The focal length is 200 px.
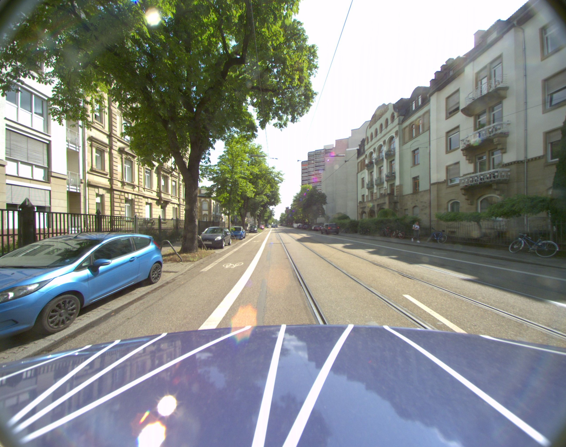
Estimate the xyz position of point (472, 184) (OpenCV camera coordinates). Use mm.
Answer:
(15545, -3422, 16434)

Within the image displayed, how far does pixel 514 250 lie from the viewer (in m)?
9.53

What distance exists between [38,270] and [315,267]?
6887mm

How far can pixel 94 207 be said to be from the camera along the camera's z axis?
15.7m

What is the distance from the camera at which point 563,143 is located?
8.48 m

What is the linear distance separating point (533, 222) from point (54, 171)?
29.4m

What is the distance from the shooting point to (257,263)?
8.63 m

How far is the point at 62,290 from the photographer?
126 inches

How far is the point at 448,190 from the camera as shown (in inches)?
804

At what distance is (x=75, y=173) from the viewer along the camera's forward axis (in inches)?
571

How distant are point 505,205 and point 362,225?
15406 mm

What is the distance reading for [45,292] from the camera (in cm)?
300

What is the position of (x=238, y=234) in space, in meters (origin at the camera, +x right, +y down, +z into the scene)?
(-4.79, 0.94, 21.03)

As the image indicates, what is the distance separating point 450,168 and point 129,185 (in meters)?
32.2

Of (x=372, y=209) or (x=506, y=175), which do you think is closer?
(x=506, y=175)

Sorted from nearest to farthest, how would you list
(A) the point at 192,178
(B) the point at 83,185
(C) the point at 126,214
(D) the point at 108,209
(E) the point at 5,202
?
(A) the point at 192,178
(E) the point at 5,202
(B) the point at 83,185
(D) the point at 108,209
(C) the point at 126,214

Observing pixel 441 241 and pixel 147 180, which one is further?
pixel 147 180

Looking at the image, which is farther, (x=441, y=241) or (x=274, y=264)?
(x=441, y=241)

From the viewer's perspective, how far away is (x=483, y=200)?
56.6ft

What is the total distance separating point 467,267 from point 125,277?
10.9 metres

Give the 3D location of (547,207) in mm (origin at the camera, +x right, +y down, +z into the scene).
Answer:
(12359, -850, 9325)

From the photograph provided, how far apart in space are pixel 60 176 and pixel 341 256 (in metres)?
18.5

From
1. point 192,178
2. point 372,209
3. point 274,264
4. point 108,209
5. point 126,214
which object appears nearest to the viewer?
point 274,264
